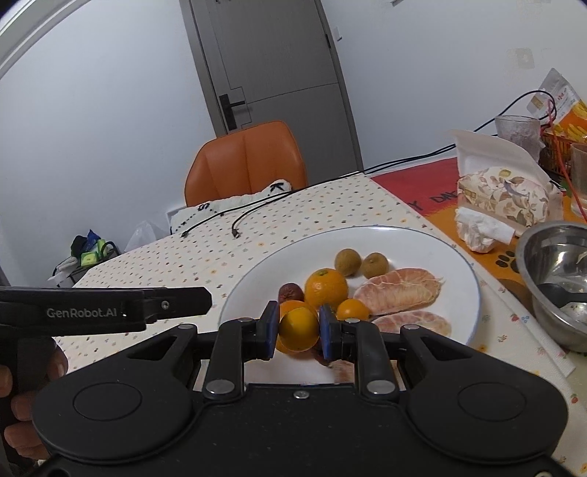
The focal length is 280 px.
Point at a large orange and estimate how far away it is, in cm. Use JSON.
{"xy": [327, 287], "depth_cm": 22.7}
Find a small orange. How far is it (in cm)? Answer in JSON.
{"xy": [351, 308], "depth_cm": 20.7}
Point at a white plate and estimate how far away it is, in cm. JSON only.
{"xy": [408, 249], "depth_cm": 25.3}
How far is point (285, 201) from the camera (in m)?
0.563
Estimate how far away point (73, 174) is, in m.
1.433
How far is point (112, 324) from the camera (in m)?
0.101
